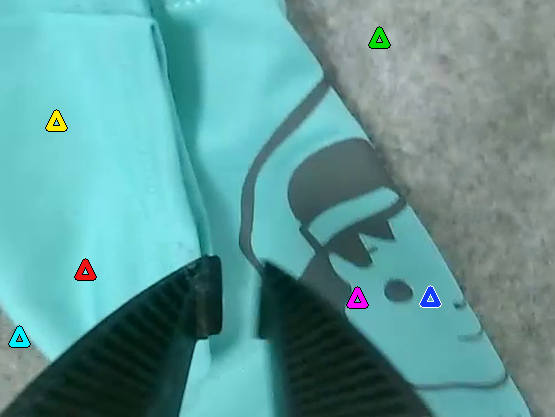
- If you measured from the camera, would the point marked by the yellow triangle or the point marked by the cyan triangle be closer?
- The point marked by the yellow triangle
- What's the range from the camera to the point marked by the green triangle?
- 15.6 centimetres
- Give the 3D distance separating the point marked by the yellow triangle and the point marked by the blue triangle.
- 13.1 centimetres
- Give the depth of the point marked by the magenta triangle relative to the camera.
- 17.3 centimetres
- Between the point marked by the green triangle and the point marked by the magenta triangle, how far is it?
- 8.4 centimetres
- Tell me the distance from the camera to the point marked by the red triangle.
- 15.9 centimetres
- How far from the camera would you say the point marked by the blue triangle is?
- 17.6 centimetres
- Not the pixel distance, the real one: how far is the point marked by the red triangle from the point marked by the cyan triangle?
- 4.3 centimetres
